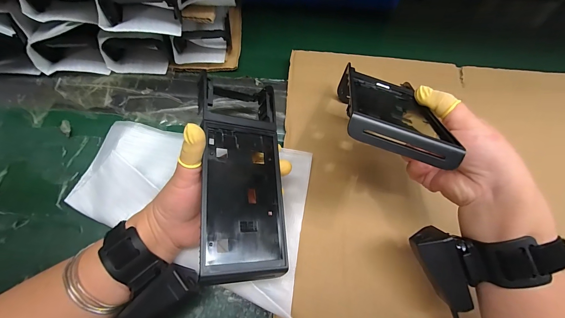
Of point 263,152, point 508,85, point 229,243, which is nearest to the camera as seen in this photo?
point 229,243

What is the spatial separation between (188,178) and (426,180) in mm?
236

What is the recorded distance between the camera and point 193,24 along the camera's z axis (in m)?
0.40

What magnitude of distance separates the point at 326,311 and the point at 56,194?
1.106 ft

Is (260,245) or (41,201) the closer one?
(260,245)

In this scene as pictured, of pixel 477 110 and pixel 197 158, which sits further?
pixel 477 110

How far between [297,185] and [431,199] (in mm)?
169

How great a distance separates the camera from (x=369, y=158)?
353mm

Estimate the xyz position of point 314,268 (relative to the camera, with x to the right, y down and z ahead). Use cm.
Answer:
(3.5, 12.0, 29.5)

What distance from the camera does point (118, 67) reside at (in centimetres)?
39.5

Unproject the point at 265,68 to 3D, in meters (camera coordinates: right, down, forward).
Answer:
(-0.029, -0.152, 0.454)

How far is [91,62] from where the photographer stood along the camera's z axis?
38.4cm

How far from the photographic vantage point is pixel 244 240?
0.772 ft

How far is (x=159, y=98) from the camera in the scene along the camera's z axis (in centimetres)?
38.2

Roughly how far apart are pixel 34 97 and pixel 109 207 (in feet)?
0.72

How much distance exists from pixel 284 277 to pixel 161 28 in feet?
1.05

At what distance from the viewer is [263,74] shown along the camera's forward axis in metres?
0.45

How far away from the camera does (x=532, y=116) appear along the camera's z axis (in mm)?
549

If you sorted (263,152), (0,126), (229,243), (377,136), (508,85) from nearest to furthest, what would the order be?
1. (377,136)
2. (229,243)
3. (263,152)
4. (0,126)
5. (508,85)

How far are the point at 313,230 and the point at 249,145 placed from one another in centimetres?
12.5

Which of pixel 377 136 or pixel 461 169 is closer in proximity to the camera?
pixel 377 136

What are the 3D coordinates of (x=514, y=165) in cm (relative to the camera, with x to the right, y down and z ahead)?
(18.4, 0.5, 21.5)

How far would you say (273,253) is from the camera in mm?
242
